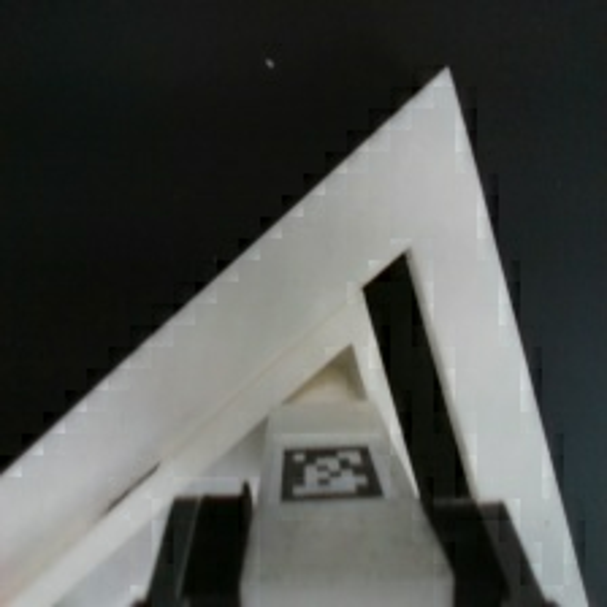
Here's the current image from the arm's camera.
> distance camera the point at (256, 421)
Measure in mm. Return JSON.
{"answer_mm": 125}
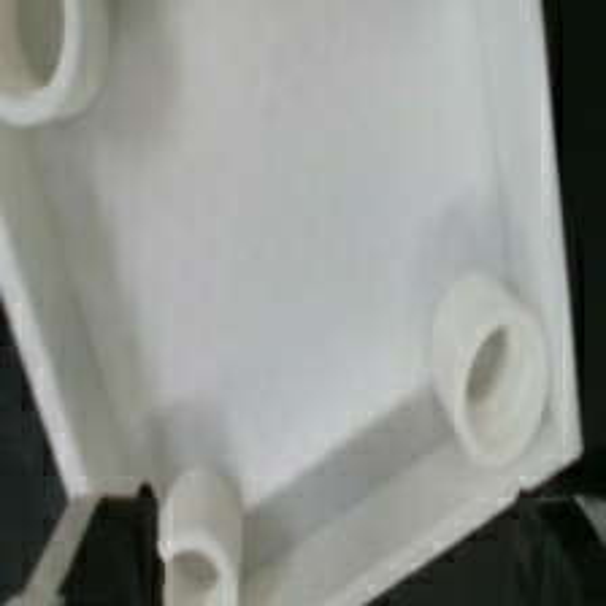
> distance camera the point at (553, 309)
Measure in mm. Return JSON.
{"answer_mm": 152}
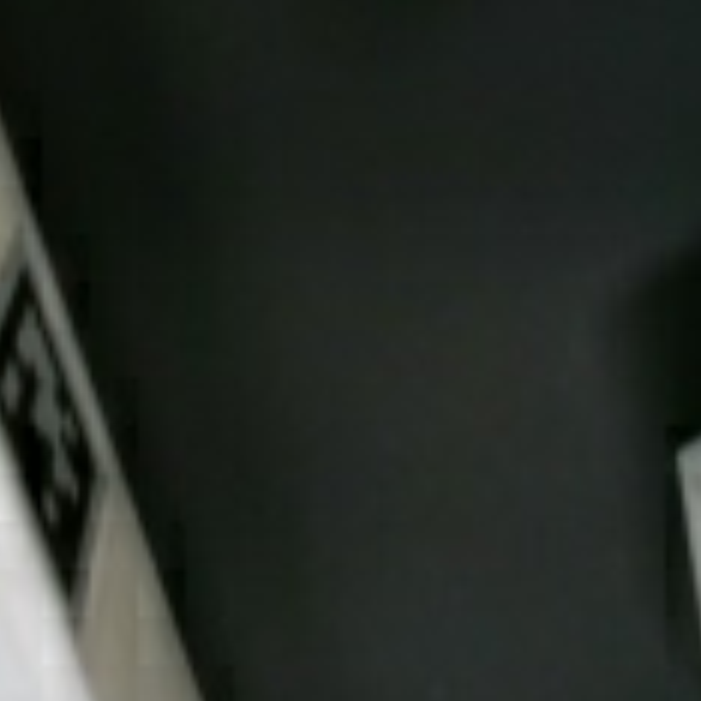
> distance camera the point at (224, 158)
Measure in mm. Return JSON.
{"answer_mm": 131}
